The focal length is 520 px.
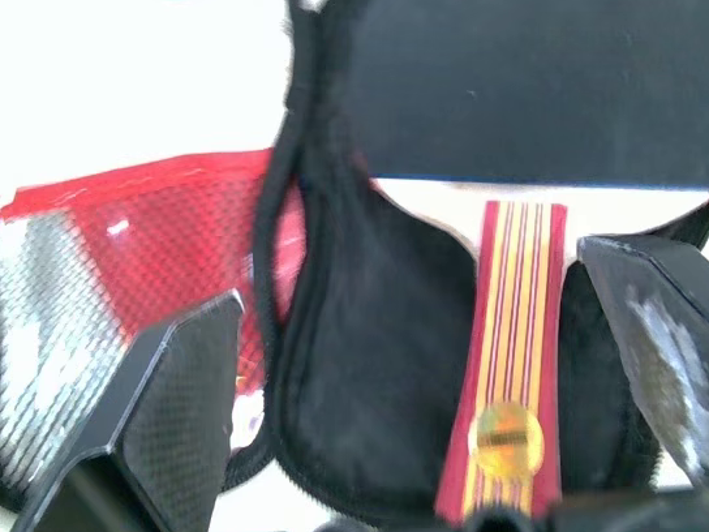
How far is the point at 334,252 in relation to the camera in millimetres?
184

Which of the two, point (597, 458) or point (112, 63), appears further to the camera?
point (112, 63)

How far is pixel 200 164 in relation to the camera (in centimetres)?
19.9

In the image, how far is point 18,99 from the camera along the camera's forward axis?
25.0 centimetres

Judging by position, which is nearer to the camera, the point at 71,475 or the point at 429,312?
the point at 71,475

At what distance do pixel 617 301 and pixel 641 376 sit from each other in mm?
13

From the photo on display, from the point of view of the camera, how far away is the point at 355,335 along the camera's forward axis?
0.173 metres

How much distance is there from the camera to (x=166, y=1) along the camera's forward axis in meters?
0.256

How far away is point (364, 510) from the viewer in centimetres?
15.9

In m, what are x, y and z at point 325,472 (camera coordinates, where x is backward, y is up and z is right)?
(-0.164, -0.065, -0.009)

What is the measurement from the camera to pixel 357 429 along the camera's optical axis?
16.5cm

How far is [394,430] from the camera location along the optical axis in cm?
16.3

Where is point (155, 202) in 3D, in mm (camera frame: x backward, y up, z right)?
(-198, 24, -76)

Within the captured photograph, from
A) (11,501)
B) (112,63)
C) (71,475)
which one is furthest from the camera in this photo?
(112,63)

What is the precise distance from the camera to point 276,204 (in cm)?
19.3

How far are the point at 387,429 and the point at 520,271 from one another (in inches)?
2.54

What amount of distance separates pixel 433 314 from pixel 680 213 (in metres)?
0.086

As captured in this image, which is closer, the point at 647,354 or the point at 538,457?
the point at 647,354

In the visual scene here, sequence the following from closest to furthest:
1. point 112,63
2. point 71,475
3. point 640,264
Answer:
1. point 71,475
2. point 640,264
3. point 112,63

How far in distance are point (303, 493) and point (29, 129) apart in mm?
208

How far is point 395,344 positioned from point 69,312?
0.426 ft

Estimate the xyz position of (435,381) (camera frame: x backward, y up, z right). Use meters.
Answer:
(-0.166, -0.037, 0.026)
